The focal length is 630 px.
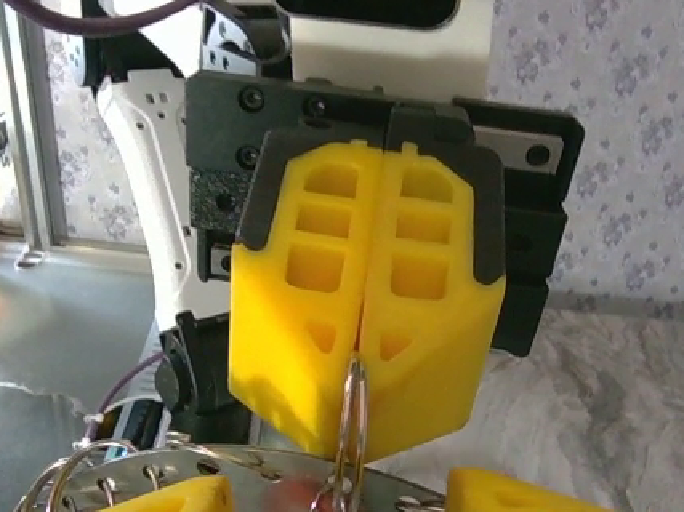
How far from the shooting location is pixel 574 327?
78.0cm

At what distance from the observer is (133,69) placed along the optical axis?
0.43 m

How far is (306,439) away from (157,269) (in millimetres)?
383

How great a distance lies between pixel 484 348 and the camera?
0.373ft

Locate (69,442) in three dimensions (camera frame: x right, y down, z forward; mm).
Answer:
(-235, 161, 531)

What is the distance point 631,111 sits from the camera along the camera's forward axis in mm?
728

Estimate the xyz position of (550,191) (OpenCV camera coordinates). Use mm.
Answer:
(55, -17, 167)

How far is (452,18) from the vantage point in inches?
5.69

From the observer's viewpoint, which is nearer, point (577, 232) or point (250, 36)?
point (250, 36)

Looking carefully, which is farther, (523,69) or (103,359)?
(523,69)

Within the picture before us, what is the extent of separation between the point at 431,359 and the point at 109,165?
721mm

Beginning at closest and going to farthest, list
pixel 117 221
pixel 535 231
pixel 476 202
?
pixel 476 202
pixel 535 231
pixel 117 221

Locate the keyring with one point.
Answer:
(353, 402)

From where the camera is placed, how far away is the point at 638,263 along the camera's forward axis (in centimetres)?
84.5

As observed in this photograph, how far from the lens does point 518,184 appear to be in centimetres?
16.7

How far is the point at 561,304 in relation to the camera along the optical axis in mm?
875

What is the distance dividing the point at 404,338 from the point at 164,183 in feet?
1.23

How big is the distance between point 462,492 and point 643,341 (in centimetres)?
77.9
